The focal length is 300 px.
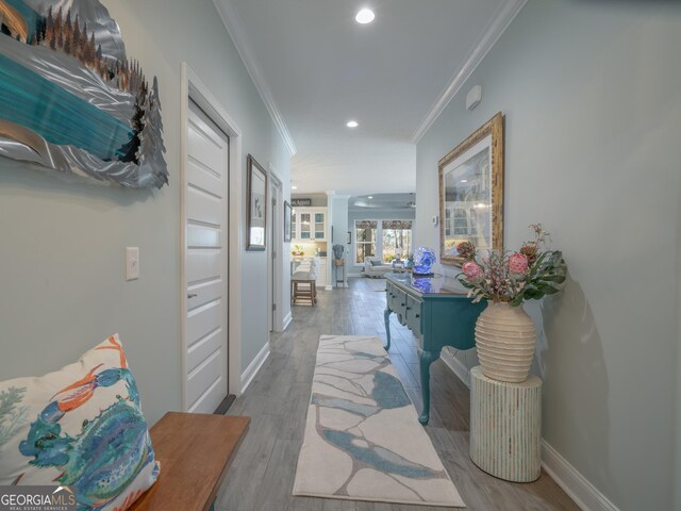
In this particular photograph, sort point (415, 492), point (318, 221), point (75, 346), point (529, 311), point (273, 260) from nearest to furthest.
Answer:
point (75, 346) → point (415, 492) → point (529, 311) → point (273, 260) → point (318, 221)

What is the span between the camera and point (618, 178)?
48.2 inches

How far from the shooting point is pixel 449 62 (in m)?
2.53

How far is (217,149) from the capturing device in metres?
2.16

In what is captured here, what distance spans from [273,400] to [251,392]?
252 mm

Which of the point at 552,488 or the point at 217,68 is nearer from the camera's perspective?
the point at 552,488

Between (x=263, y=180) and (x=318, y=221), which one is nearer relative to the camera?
(x=263, y=180)

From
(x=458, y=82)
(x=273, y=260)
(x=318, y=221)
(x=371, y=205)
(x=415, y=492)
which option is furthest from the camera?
(x=371, y=205)

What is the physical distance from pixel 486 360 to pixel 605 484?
63cm

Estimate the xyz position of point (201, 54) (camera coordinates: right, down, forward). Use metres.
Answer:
(-0.79, -1.14, 1.72)

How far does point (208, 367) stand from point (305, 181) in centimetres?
546

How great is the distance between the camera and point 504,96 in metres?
2.05

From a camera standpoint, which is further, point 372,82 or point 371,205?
point 371,205

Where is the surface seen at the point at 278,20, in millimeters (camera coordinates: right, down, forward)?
(-425, -1601, 2059)

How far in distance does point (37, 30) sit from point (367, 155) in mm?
4699

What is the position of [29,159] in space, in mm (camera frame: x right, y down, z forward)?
(-752, -233, 729)

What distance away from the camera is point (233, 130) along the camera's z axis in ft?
7.34

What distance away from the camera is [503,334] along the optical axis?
1572 millimetres

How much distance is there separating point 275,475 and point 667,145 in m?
2.20

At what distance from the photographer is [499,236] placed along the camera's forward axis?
2100 mm

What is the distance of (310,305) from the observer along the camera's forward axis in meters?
6.15

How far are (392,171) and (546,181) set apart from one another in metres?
4.72

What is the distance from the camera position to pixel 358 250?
1213 centimetres
